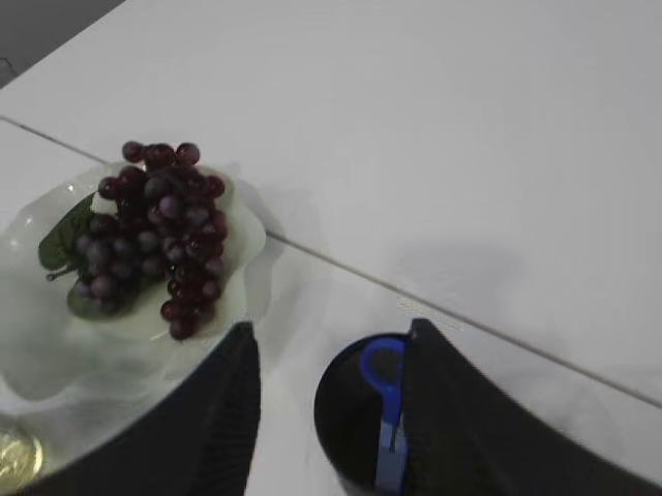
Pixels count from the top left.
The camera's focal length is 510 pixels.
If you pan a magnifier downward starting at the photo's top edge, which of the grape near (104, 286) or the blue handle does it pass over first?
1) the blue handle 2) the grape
2
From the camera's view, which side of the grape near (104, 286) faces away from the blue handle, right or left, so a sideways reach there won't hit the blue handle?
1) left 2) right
1
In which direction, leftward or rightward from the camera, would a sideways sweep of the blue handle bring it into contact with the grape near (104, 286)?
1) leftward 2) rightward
1
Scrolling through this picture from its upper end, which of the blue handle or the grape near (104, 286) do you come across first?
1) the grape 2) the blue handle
1
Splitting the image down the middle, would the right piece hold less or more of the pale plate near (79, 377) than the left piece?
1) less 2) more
1
